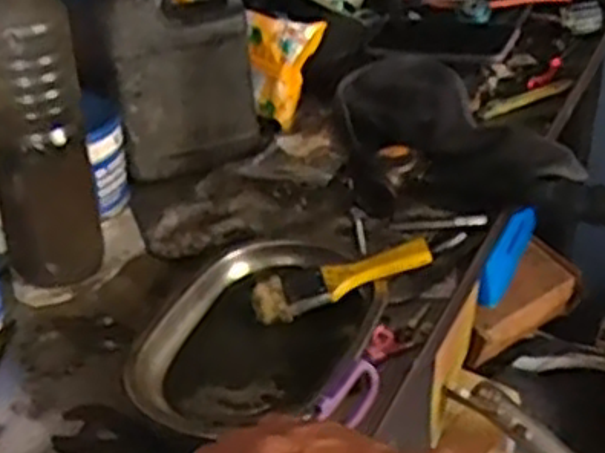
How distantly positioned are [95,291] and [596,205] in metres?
0.416

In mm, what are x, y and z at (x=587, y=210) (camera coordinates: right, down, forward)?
(237, -14, 745)

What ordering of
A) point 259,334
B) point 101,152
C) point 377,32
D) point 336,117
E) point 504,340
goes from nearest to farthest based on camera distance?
point 259,334 < point 101,152 < point 336,117 < point 377,32 < point 504,340

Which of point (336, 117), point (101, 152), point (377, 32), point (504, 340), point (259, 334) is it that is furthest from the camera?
point (504, 340)

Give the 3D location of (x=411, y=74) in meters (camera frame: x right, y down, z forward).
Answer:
(0.109, -0.152, 0.911)

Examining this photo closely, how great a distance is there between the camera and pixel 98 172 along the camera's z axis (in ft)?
2.640

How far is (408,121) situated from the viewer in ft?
2.871

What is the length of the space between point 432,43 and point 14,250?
0.516 metres

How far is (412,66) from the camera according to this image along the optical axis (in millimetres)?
912

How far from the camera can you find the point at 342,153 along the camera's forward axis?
0.868 m

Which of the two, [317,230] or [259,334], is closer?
[259,334]

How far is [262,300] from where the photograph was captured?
0.703m

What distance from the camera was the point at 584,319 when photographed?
1450mm

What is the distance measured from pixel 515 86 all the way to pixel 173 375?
0.547 meters

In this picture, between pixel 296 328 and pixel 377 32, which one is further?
pixel 377 32

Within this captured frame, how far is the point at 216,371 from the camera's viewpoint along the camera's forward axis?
670mm

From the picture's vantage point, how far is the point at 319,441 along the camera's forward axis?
478 millimetres

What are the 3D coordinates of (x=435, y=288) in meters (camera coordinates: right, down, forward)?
(0.108, 0.050, 0.729)

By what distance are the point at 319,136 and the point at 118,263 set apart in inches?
9.23

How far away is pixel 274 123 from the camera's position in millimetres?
927

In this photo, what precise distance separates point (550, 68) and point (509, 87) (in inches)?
2.08

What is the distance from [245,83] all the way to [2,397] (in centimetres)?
36.3

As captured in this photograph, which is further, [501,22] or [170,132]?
[501,22]
